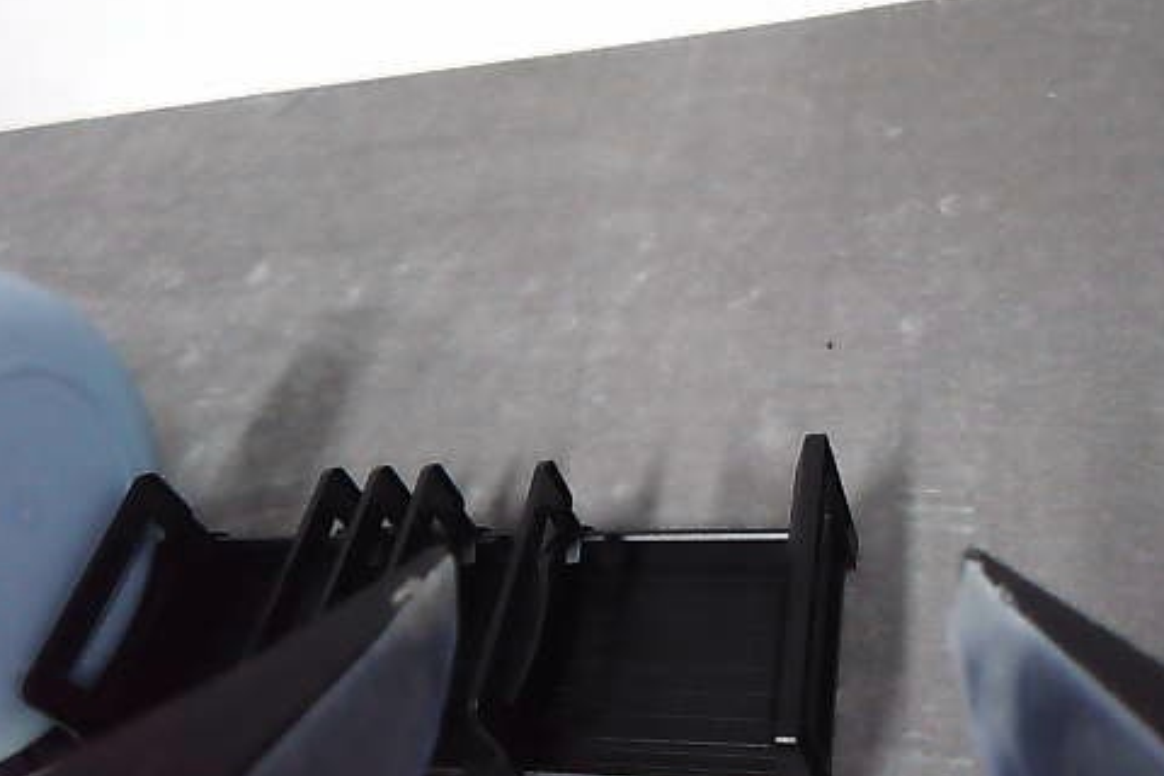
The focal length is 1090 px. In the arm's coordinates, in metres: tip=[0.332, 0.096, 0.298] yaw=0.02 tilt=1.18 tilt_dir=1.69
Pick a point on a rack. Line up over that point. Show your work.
Rack: at (641, 660)
Spot straight below the gripper: below the picture
Error right in the picture ≈ -0.086 m
Error up in the picture ≈ 0.154 m
Picture right, in the arm's axes = (cos(yaw), sin(yaw)) = (cos(0.02), sin(0.02)) = (1.000, 0.020)
Picture up, in the arm's axes = (-sin(yaw), cos(yaw)) = (-0.020, 1.000)
Move = error right · picture right + error up · picture up = -0.086 · (1.000, 0.020) + 0.154 · (-0.020, 1.000) = (-0.089, 0.152) m
Goal = tip + move = (0.332, 0.096) + (-0.089, 0.152) = (0.243, 0.248) m
Length of the move = √((-0.089)² + 0.152²) = 0.176 m
Lined up to begin with (within 0.02 m)? 0.176 ≥ 0.02, so no
